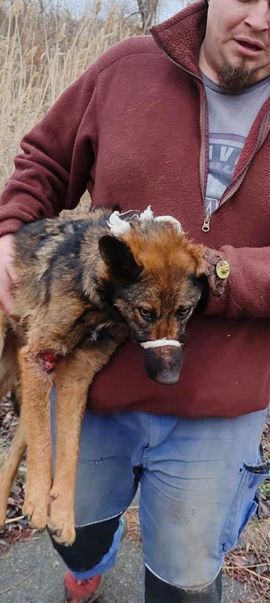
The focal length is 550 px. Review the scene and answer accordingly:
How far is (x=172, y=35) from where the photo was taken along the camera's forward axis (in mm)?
2182

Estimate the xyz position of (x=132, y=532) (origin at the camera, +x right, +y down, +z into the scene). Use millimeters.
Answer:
(-16, 1513, 3478)

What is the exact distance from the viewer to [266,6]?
200cm

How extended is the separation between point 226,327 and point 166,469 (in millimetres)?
600

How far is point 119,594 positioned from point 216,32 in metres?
2.81

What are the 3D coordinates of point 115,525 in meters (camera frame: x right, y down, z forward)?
(-0.09, 1.08, 2.57)

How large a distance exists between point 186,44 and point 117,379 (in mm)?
1322

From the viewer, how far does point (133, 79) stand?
224cm

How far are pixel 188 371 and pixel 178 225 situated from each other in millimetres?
541

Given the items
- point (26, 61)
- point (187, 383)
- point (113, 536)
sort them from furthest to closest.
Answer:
point (26, 61) > point (113, 536) > point (187, 383)

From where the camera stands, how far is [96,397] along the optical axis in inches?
88.2

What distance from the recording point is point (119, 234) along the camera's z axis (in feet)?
6.84

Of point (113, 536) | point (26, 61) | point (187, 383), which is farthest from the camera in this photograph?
point (26, 61)

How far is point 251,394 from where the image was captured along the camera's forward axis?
2.06 metres

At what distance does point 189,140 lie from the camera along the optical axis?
2086 mm

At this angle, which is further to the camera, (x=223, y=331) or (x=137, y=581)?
(x=137, y=581)

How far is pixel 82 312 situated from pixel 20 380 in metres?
0.79

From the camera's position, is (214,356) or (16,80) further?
(16,80)

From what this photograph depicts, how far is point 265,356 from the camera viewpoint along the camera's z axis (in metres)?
2.10

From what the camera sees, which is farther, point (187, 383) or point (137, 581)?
point (137, 581)

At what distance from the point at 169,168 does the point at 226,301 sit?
1.85ft

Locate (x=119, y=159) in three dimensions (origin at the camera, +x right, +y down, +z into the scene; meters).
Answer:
(-0.06, -0.54, 2.13)

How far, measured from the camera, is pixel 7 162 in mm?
5392
